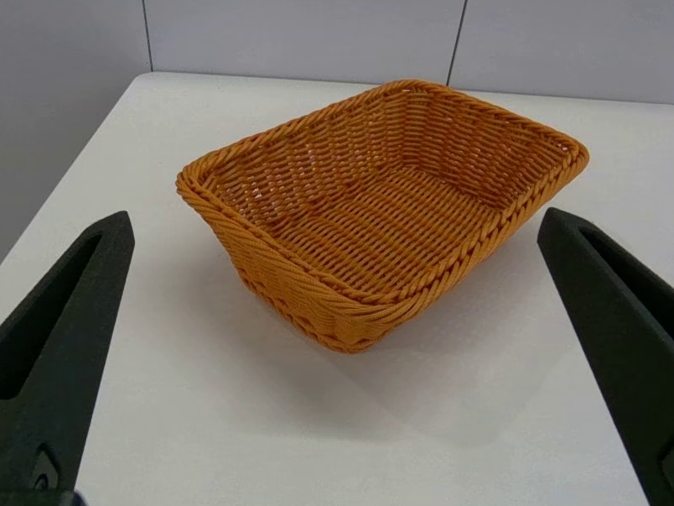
distance from camera to pixel [246, 166] = 416 millimetres
direct distance pixel [246, 166]–pixel [367, 442] = 222 millimetres
depth reading for pixel [200, 378] = 336 millimetres
pixel [261, 143] distance to camera = 422 millimetres
depth difference (pixel [658, 201] farther than pixel [371, 253]) = 109 millimetres
distance from camera to pixel [367, 442] = 316 millimetres
pixel [371, 253] → pixel [261, 143] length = 125 millimetres
Euclidean distance pixel [200, 378] to pixel [536, 363] = 225 millimetres
